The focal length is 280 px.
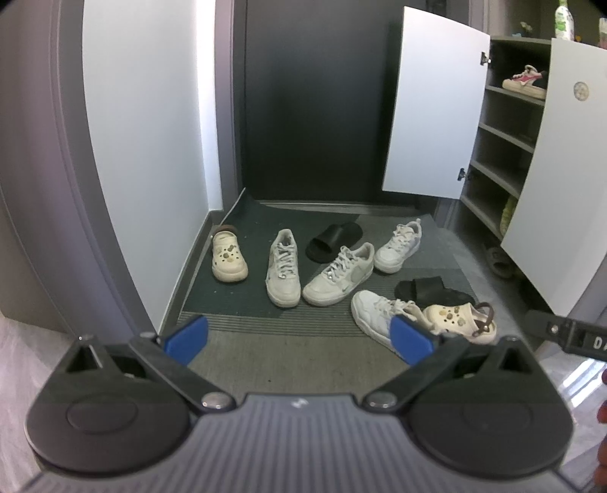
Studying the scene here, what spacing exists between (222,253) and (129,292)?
0.412m

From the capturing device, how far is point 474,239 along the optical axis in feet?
3.777

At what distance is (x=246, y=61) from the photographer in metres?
0.948

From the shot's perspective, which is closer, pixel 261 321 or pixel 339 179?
pixel 261 321

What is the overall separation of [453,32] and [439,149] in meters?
0.496

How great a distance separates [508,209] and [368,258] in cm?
56.3

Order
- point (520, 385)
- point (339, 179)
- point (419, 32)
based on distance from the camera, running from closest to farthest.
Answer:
1. point (520, 385)
2. point (419, 32)
3. point (339, 179)

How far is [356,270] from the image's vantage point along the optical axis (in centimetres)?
82.5

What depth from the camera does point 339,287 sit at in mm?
809

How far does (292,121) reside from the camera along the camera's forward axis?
1.110m

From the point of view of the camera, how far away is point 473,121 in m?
0.895

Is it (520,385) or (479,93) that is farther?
(479,93)

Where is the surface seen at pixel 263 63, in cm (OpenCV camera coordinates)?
(-15.1, -76.2, 95.9)

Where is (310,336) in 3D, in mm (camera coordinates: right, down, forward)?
(24, 224, 722)

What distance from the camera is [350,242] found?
1.048 meters

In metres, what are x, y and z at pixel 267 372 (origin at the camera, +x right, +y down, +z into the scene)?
(-0.079, 0.289, 0.626)

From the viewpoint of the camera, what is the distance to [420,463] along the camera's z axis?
3.8 cm

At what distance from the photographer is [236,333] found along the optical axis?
714mm

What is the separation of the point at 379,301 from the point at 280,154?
30.96 inches

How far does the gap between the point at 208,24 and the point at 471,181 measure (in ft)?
3.991

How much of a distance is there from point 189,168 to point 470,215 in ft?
3.948

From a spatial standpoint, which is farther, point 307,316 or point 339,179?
point 339,179

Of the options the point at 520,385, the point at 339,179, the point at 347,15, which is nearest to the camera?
the point at 520,385
